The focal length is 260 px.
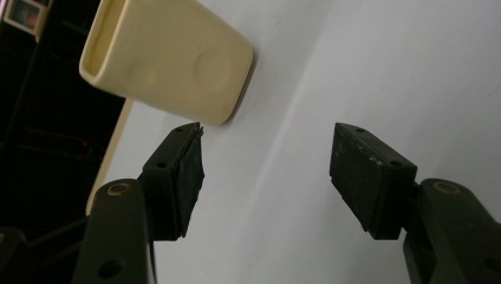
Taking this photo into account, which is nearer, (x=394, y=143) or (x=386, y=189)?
(x=386, y=189)

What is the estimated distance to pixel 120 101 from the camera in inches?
63.47

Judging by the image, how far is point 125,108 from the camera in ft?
1.624

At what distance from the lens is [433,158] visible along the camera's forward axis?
0.127m

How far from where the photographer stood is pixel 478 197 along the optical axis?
0.371ft

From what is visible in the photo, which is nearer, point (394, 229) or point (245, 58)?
point (394, 229)

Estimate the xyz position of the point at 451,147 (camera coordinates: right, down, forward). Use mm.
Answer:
(98, 2, 123)

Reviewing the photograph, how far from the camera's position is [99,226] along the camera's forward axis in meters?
0.060

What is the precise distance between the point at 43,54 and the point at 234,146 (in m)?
1.014

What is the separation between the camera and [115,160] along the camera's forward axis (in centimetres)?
41.3

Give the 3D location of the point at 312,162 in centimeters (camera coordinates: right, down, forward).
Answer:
(4.1, 1.4, 17.2)

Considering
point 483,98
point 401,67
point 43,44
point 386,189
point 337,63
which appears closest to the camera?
point 386,189

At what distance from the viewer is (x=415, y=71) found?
14.2 centimetres

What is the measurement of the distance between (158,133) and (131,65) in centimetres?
17.9

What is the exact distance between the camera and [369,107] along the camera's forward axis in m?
0.155

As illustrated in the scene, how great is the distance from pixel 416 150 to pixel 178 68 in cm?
15.5

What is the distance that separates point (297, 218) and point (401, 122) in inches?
3.39
